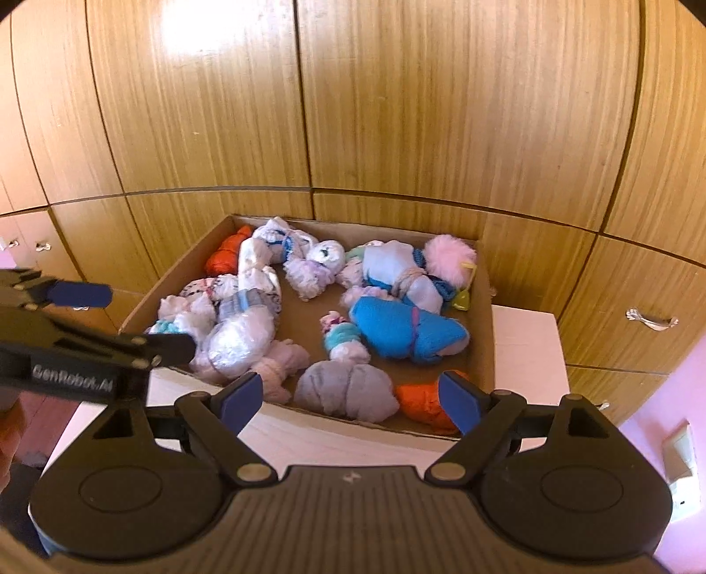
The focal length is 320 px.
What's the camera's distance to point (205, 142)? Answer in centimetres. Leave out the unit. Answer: 31.1
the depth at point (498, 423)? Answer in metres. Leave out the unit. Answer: 0.073
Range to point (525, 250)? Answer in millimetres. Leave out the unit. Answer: 316
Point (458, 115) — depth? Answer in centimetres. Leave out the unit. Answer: 24.2
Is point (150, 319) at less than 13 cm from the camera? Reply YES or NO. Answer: NO
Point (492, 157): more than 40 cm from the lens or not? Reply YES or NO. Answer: NO
